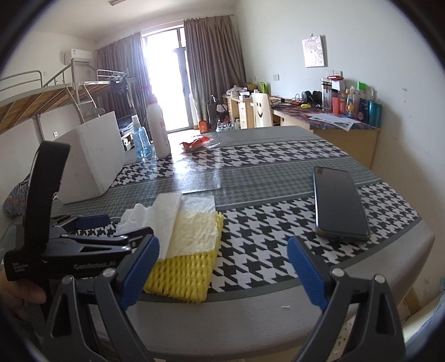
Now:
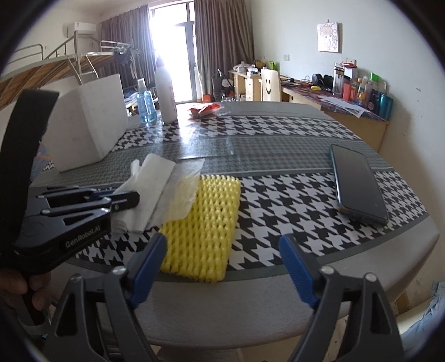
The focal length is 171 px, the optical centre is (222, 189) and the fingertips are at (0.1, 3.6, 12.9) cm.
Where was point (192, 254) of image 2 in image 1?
[179, 279]
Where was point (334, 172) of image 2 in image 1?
[314, 196]
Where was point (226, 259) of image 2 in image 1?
[208, 283]
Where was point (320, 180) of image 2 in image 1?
[300, 205]
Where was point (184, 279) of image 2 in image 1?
[174, 300]
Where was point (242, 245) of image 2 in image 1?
[223, 271]
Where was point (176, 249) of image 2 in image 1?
[167, 276]
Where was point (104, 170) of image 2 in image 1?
[105, 205]
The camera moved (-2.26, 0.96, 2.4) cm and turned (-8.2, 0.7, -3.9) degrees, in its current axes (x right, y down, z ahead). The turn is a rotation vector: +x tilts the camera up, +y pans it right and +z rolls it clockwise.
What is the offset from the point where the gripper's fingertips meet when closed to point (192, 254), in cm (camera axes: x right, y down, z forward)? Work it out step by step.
Same point in image 1: (179, 279)
Lens distortion: too large to triangulate
Depth ≈ 12.1 cm
Right of the camera ≈ -2.3 cm
Down from the camera ≈ 4.9 cm
From the fingertips = (right, down, depth) − fingertips = (-2.3, 4.9, 12.1) − (0.1, 3.6, 12.9) = (-2.4, 1.3, -0.8) cm
If I closed now, would that point be between the fingertips? maybe
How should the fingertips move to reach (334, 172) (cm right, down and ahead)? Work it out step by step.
Same point in image 1: (314, 196)
Lens distortion: too large to triangulate
Depth ≈ 19.0 cm
Right of the camera ≈ 14.7 cm
Down from the camera ≈ -2.2 cm
From the fingertips = (right, down, depth) − fingertips = (14.7, -2.2, 19.0) − (0.1, 3.6, 12.9) = (14.6, -5.8, 6.1) cm
If I closed now, would that point be between the fingertips? no
